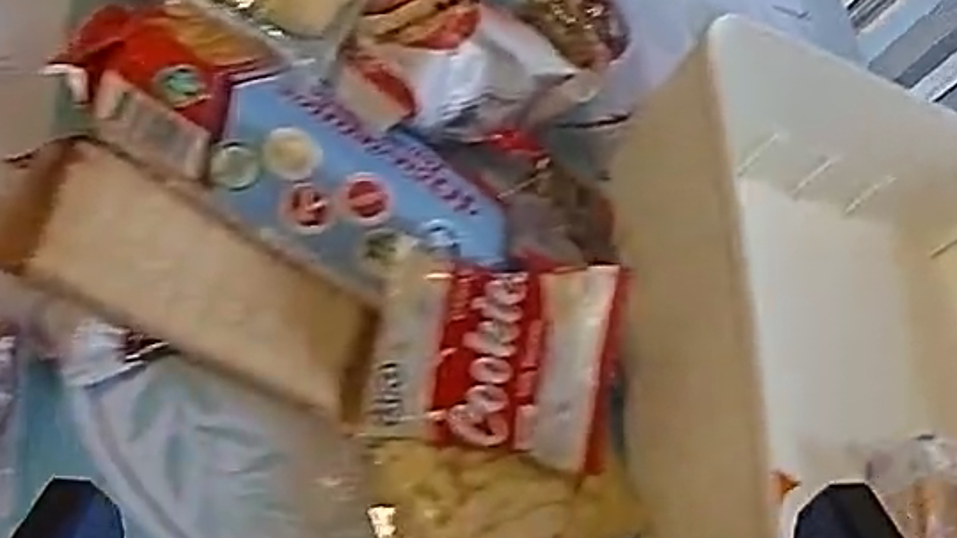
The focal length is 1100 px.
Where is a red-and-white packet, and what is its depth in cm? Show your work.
Position in the image: (498, 363)
Endpoints: (376, 343), (612, 372)
Apparent span = √((612 − 376)² + (372 − 343)²) = 238 px
True span ≈ 7.7 cm
Depth = focal length × true span / apparent span = 1100 × 7.7 / 238 = 35.6 cm
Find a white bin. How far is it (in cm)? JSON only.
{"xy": [862, 267], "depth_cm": 52.4}
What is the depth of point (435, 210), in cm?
35.7
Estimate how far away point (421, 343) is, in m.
0.339
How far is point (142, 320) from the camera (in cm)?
32.3
